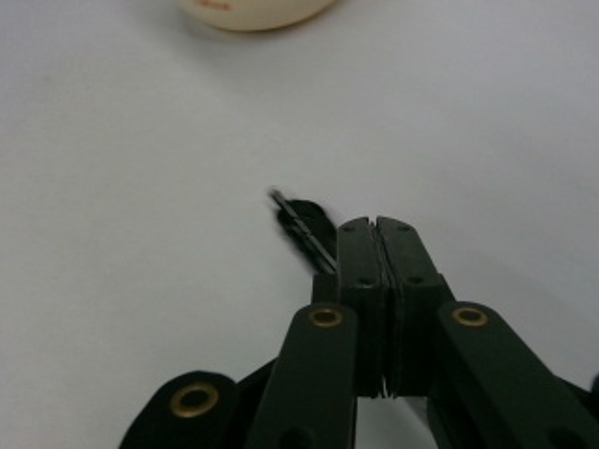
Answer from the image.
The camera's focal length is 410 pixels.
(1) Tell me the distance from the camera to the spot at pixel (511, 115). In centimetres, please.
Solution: 15.7
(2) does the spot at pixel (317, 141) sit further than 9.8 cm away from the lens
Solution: yes
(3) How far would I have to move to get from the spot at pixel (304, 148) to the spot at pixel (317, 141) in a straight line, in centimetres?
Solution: 0.6
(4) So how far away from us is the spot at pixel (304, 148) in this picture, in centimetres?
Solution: 16.5
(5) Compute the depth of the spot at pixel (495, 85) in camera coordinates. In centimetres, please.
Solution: 16.6
